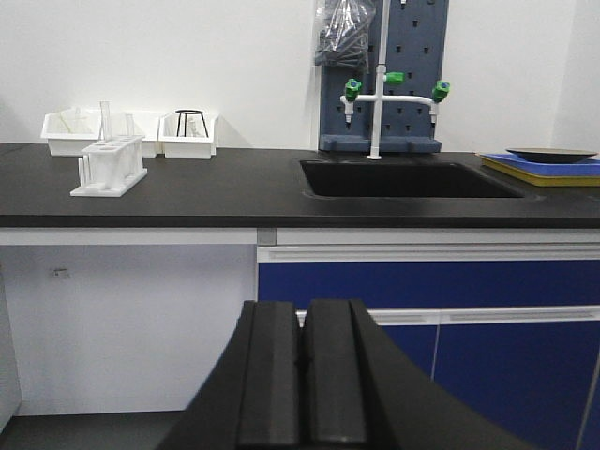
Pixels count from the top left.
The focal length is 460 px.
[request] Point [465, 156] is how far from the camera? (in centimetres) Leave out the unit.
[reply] 160.0
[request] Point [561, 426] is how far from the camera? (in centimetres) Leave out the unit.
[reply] 110.9
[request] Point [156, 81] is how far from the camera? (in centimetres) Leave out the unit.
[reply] 151.3
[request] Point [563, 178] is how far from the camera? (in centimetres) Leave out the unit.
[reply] 120.5
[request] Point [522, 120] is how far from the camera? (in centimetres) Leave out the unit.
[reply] 168.4
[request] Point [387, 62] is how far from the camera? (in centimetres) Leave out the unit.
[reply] 153.8
